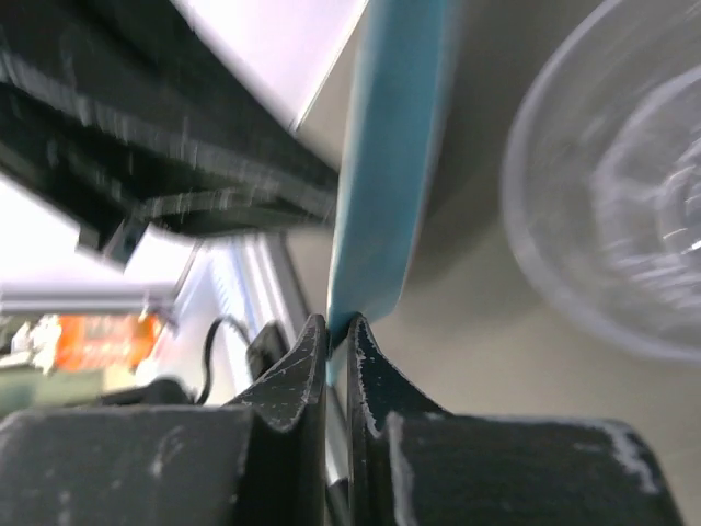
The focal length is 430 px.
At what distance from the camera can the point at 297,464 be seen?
0.05m

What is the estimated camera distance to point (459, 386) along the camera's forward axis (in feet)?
0.77

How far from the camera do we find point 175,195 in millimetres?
144

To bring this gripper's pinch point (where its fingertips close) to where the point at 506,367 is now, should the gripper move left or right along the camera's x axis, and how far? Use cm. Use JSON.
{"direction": "right", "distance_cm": 8.1}

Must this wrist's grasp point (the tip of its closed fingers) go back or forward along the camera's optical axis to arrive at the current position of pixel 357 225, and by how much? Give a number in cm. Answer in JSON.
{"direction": "back", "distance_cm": 2.0}

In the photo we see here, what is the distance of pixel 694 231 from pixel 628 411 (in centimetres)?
7.3

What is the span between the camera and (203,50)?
118mm

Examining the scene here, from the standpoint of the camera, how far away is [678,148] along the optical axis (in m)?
0.15

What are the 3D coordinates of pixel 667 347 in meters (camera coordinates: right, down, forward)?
(0.118, 0.030, 0.157)

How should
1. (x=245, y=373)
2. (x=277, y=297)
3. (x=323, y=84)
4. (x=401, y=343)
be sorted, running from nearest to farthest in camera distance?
(x=401, y=343), (x=323, y=84), (x=277, y=297), (x=245, y=373)

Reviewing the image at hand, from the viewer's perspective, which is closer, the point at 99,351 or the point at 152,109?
the point at 152,109

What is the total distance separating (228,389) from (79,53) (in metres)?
0.43

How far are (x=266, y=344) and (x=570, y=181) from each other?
295 mm

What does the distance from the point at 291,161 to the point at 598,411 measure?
0.16 m

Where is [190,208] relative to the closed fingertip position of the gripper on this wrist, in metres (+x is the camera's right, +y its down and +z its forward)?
(-0.052, -0.040, 0.001)

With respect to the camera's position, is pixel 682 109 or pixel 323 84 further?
pixel 323 84

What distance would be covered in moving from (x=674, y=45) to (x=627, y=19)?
0.076ft

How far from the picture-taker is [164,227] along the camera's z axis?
0.15 meters

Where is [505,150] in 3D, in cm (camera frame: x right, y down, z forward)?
(7.8, -5.8, 21.4)

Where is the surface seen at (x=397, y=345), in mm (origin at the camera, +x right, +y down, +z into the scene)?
(30, 51, 277)

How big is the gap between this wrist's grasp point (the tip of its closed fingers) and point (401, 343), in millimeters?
132

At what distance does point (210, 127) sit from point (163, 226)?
0.05 meters

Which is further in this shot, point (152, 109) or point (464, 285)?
point (464, 285)

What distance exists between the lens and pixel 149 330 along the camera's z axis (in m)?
0.73

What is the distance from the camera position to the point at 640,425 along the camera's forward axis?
0.16m

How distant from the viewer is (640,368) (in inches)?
6.47

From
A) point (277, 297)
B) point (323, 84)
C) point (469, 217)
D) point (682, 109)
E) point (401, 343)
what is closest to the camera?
point (682, 109)
